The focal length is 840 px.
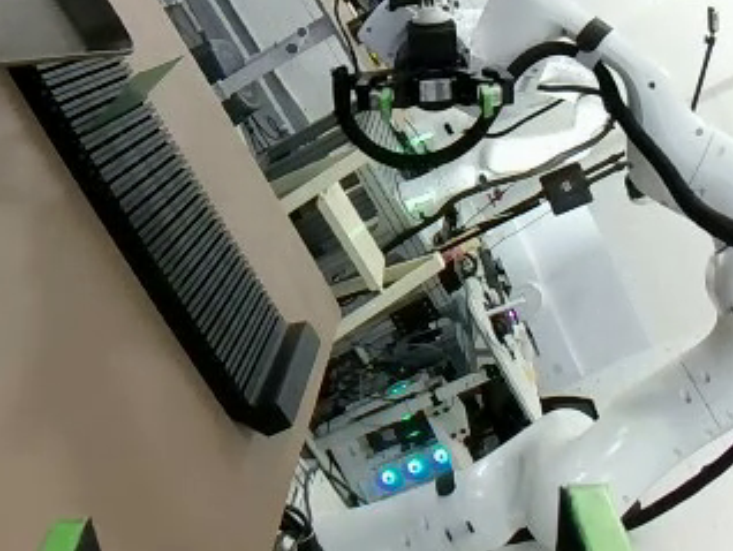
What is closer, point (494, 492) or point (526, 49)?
point (526, 49)

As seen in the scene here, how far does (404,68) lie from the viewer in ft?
2.791

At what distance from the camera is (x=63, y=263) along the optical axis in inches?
23.69

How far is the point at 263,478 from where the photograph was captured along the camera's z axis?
0.746 metres

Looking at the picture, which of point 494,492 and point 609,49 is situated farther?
point 494,492

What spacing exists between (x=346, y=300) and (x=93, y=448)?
1989 mm

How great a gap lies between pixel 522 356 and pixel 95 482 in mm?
2496

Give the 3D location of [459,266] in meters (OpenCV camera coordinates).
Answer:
(0.307, -0.030, 2.735)

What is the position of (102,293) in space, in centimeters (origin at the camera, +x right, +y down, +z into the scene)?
(-20.8, 1.4, 63.6)

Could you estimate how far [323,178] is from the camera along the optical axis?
215.7 cm

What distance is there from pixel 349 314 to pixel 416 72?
158.7 centimetres

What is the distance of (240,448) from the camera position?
28.96 inches

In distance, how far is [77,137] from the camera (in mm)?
663

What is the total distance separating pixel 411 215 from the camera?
2576mm

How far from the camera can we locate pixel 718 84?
4.234 m

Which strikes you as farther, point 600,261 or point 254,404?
point 600,261

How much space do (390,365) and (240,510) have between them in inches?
101.57

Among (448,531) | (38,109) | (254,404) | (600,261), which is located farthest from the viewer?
(600,261)

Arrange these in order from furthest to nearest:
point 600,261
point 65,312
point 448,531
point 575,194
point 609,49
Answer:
point 600,261
point 575,194
point 448,531
point 609,49
point 65,312

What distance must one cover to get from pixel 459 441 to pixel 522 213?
97.1cm

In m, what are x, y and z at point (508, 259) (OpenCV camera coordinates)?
(0.470, -0.054, 2.739)

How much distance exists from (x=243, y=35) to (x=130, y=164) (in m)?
3.340

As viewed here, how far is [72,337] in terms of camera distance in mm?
575
